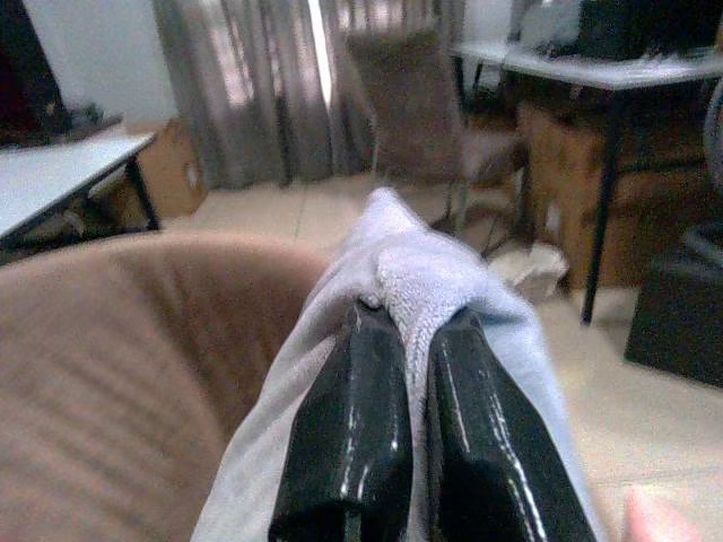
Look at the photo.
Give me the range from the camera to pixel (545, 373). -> about 9.6 cm
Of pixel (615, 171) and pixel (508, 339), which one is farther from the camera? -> pixel (615, 171)
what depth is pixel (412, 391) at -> about 7.4 cm
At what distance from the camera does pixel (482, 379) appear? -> about 6.8 cm
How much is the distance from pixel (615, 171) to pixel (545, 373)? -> about 117.3 cm
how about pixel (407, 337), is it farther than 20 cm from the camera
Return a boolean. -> false
